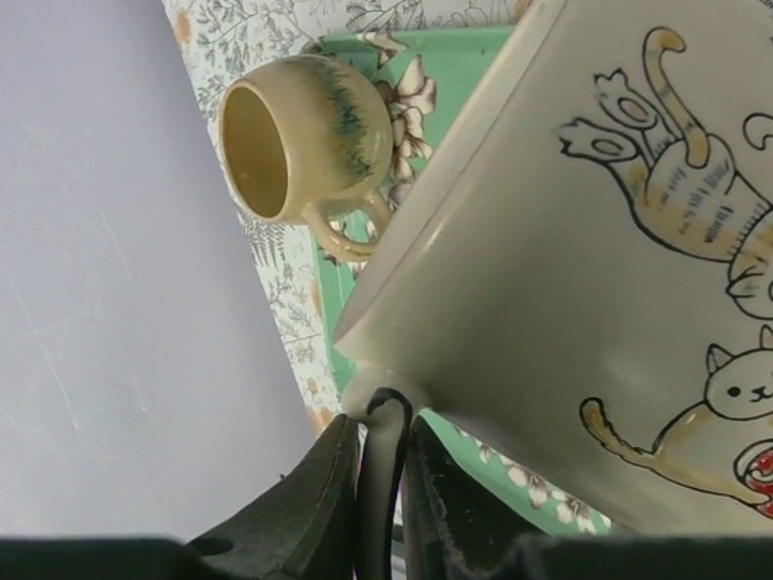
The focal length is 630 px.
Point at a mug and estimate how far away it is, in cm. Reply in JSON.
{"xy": [303, 110], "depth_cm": 35.1}
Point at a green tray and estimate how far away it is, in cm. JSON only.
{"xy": [423, 66], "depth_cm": 36.8}
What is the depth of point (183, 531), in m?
0.666
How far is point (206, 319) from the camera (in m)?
0.688
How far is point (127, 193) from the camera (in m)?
0.646
